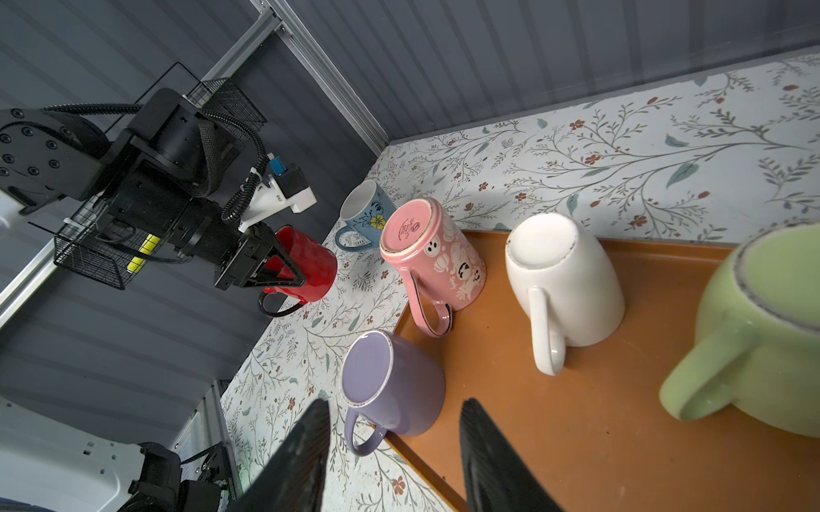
How far off are the gripper fingertips from the red mug at (308, 254) (metres)? Answer: 0.329 m.
Give the fingertip-relative position of the orange tray at (607, 452), gripper frame. [metres] Answer: 0.154 m right, 0.130 m down, 0.066 m forward.
Along the approach direction, how far must the gripper still advance to reach the white mug at (562, 276) (metres)? Answer: 0.116 m.
How far forward until the jaws are level with the blue mug at (368, 208) (metres)? Answer: 0.359 m.
How far does the white mug at (562, 276) sit to either side of the jaws (metres)? Answer: 0.118 m right.
Where's the blue mug at (368, 208) relative to the claw, left or right? Answer: Left.
